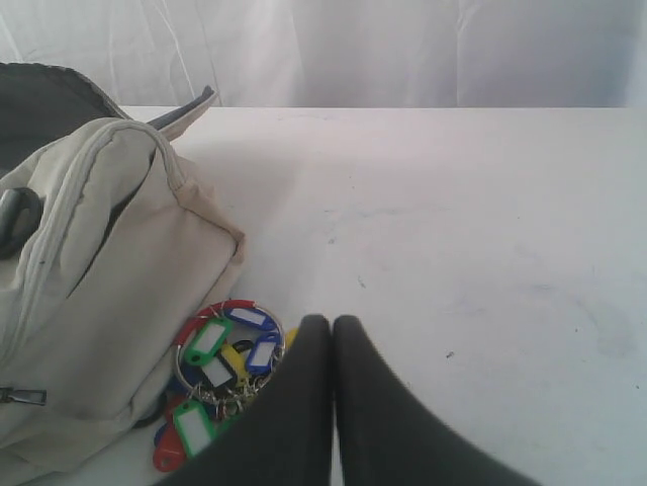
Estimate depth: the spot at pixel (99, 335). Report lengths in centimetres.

The camera is 36.9 cm from the spot at pixel (99, 335).

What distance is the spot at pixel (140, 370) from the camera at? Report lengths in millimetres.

Roughly 369 mm.

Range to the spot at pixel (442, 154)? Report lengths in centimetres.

It's 62.0 cm away.

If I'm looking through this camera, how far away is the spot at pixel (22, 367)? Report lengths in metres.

The spot at pixel (22, 367) sits about 0.308 m away.

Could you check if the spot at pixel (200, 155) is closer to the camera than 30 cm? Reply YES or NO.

NO.

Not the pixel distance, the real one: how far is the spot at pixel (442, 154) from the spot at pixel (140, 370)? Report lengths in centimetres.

42.4 cm or so.

